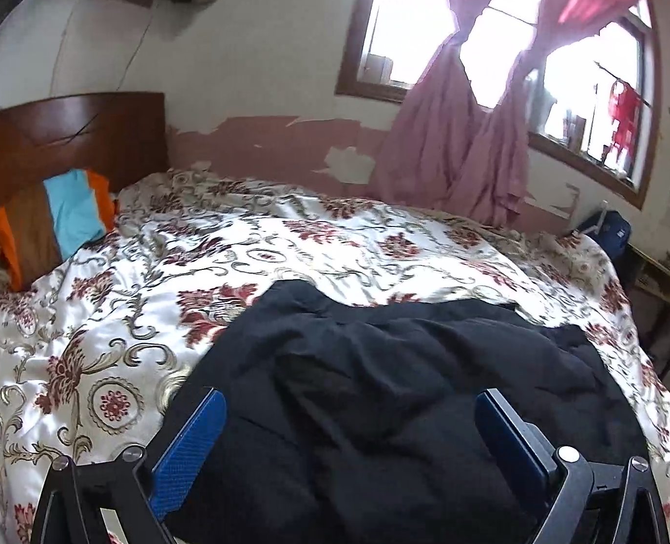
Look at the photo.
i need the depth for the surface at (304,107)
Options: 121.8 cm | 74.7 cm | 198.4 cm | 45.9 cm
121.8 cm
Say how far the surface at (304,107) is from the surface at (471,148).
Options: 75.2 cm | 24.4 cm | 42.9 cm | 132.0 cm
75.2 cm
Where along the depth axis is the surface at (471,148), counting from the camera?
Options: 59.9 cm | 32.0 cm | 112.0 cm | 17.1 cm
112.0 cm
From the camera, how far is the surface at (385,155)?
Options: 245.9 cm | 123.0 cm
123.0 cm
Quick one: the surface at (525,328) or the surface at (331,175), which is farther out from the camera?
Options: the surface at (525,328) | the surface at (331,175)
the surface at (331,175)
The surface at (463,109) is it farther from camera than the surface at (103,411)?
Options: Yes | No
Yes
